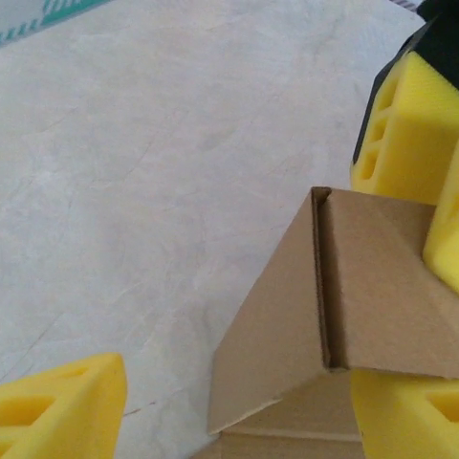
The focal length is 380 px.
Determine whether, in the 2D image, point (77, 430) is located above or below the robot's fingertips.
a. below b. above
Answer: a
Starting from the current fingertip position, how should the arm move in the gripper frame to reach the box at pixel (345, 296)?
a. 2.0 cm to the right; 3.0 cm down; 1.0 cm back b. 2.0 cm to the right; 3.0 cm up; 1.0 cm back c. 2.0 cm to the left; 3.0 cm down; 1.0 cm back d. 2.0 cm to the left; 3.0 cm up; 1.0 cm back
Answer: b
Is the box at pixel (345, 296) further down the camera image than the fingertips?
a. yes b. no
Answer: b
